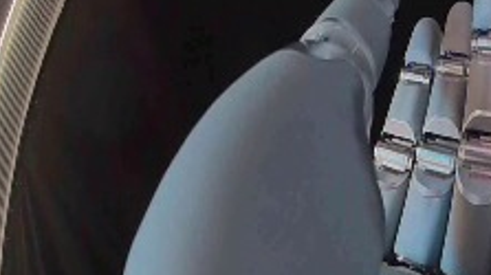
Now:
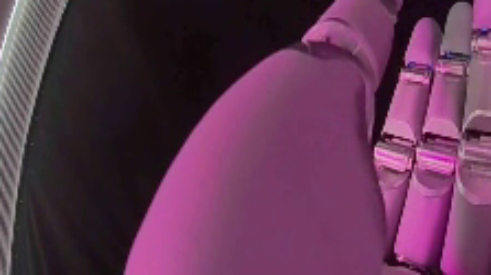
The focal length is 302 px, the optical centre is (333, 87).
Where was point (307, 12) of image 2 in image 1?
[305, 11]
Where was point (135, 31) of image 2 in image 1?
[138, 23]
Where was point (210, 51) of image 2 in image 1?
[211, 49]
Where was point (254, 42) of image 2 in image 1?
[255, 43]
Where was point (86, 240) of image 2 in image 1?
[82, 227]
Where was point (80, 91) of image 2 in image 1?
[80, 78]
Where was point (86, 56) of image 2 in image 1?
[88, 44]
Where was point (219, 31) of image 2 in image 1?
[221, 30]
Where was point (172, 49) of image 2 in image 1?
[174, 44]
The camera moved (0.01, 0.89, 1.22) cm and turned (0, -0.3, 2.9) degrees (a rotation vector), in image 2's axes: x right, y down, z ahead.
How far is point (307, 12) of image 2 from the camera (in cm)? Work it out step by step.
In image 1: (305, 11)
Lens distortion: too large to triangulate
Depth by eye: about 63.0 cm
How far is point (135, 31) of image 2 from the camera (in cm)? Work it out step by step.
In image 1: (138, 23)
Lens distortion: too large to triangulate
Depth by eye: about 77.9 cm
